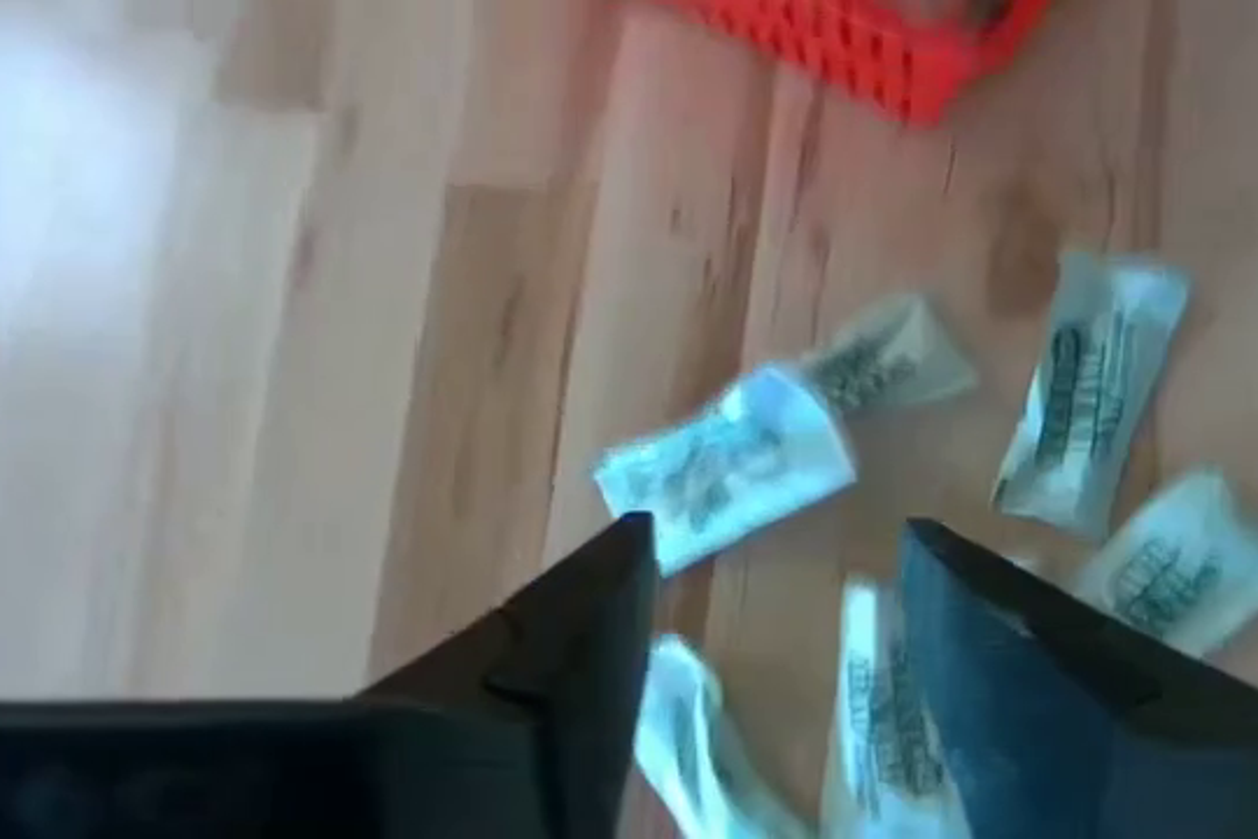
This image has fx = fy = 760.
**Please tell me the depth of the red perforated plastic basket as seen from the camera. [millimeters] Return JSON.**
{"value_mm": 160}

**Would you mind estimating how wide the packet at (1121, 294) is, in millimeters? Return JSON.**
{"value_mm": 25}

**Give the depth of the packet at (1121, 294) relative to the camera. [millimeters] Return JSON.**
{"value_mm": 173}

**What is the real-world size of the packet at (1121, 294) at its longest, in millimeters? Return JSON.**
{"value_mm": 66}

